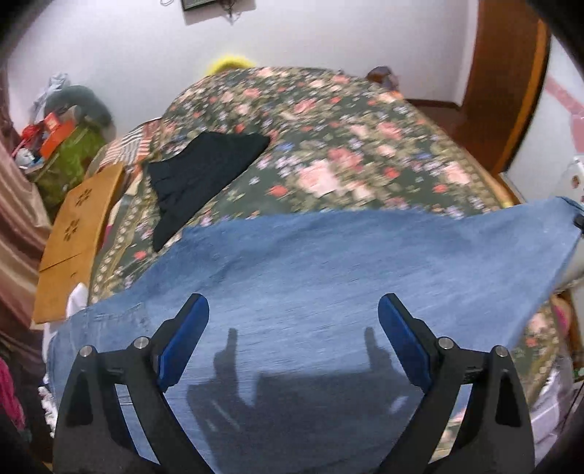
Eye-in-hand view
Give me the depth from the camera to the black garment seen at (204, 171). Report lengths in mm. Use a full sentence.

The estimated depth of the black garment seen at (204, 171) from the camera is 392 mm.

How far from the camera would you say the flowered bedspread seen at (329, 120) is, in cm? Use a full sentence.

The distance between the lens and the flowered bedspread seen at (329, 120) is 40.8 cm.

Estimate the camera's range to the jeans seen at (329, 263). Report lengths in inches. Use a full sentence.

Along the camera's viewing axis, the jeans seen at (329, 263) is 7.4 in out.

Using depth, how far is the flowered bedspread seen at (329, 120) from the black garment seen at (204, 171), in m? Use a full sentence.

A straight line from the flowered bedspread seen at (329, 120) to the black garment seen at (204, 171) would be 0.265 m long.

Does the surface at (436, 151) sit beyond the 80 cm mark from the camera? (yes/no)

No.

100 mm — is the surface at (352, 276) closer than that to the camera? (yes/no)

No.

